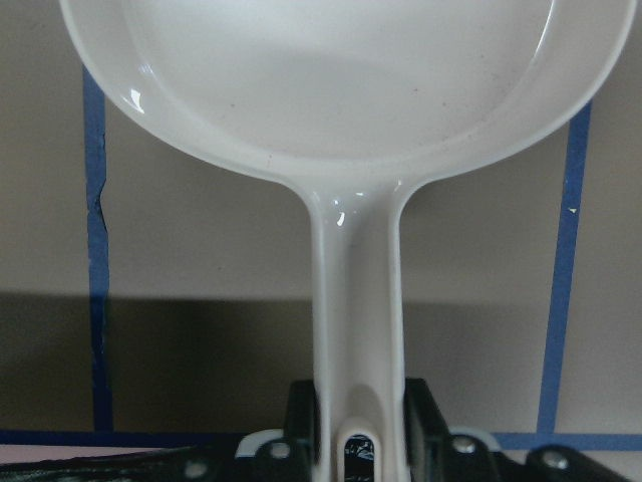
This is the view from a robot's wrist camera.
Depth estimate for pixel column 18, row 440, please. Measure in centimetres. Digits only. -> 24.8
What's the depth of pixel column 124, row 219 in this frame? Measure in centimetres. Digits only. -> 23.4
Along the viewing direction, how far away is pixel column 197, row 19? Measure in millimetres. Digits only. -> 197
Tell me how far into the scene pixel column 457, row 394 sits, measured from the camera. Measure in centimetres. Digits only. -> 25.0
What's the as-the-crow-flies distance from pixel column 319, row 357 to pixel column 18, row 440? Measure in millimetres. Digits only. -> 199
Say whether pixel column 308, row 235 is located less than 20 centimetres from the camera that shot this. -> no
